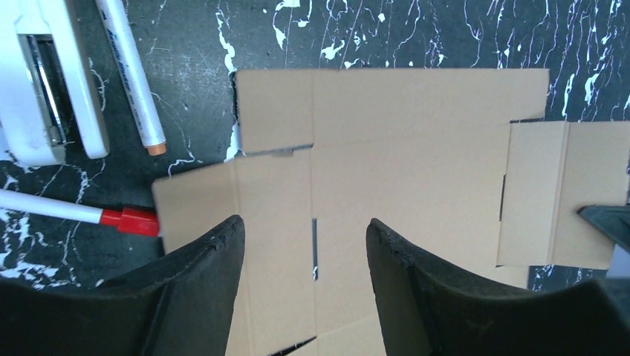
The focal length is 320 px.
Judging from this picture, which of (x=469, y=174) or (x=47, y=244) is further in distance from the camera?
(x=469, y=174)

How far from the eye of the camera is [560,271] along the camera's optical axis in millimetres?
514

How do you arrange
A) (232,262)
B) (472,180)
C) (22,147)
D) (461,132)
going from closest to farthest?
(232,262)
(22,147)
(461,132)
(472,180)

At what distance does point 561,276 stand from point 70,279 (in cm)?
65.8

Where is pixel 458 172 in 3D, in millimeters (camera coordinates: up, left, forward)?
(9, -158, 337)

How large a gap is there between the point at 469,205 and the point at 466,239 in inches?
1.63

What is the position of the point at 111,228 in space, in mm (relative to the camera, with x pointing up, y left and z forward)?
(-30, 126, 202)

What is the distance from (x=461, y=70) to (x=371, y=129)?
120 mm

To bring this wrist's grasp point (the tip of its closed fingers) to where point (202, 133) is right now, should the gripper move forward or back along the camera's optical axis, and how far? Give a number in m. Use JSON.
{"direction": "forward", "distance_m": 0.065}

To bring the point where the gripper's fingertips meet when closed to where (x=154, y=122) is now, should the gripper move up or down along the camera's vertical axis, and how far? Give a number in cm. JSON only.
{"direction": "up", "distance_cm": 5.3}

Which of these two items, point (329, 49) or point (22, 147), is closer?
point (22, 147)

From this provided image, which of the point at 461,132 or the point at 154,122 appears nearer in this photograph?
the point at 154,122

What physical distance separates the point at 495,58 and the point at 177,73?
1.012 feet

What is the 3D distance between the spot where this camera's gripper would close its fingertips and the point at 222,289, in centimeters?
5.2

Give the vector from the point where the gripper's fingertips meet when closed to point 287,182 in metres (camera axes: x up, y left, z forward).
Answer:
(0.016, 0.015, 0.101)

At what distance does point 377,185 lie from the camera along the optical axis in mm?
291

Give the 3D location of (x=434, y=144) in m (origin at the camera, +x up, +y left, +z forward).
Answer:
(0.036, -0.123, 0.313)

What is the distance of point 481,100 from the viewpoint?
1.083ft

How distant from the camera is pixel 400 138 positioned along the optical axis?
0.291 m

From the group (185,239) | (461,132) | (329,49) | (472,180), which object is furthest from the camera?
(472,180)

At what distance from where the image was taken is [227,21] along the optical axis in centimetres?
20.5

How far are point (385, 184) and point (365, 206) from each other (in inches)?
1.11

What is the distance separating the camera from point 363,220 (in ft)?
0.962

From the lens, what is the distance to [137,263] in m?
0.215

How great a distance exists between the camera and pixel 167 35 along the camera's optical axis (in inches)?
7.54

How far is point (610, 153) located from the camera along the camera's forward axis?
34.8 cm

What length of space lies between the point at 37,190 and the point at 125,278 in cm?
15.1
